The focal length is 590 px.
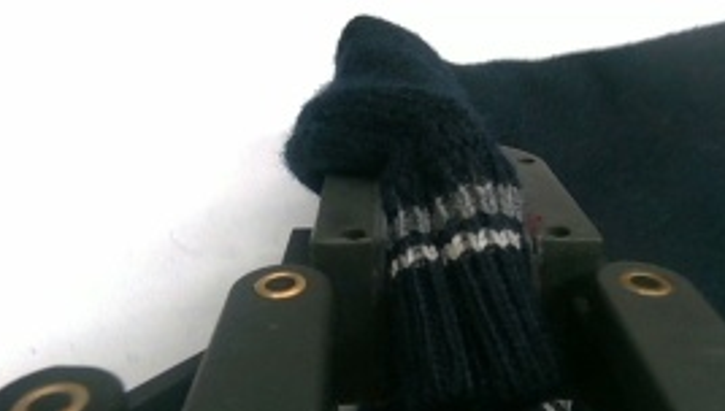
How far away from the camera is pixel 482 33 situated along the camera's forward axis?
0.190 metres

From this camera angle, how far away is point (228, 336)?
0.067 meters

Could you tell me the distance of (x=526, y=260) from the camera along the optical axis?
0.084 m

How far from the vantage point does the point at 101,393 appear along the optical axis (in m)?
0.063

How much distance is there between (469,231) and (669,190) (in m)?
0.113

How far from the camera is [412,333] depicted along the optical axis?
0.273ft

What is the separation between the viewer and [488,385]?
7.8 centimetres

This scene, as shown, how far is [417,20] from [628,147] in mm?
76

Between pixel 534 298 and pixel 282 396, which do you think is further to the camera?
pixel 534 298

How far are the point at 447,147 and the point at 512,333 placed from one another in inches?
1.32

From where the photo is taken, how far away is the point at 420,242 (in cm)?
9.0

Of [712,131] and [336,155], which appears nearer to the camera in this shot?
[336,155]

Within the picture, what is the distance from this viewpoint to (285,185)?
160 millimetres

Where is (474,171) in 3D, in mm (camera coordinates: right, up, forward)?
(18, 5, 94)

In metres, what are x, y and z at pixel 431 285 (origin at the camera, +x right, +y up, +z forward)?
(0.010, -0.012, 0.085)

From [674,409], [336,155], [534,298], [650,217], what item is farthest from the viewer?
[650,217]

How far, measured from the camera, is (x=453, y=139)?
0.098m

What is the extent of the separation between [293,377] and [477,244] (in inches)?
1.43

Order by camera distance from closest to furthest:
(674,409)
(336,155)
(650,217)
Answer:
(674,409) → (336,155) → (650,217)

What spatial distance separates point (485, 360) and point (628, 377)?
0.070 feet

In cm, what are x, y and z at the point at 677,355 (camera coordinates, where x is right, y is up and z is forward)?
(3.4, -1.6, 6.0)
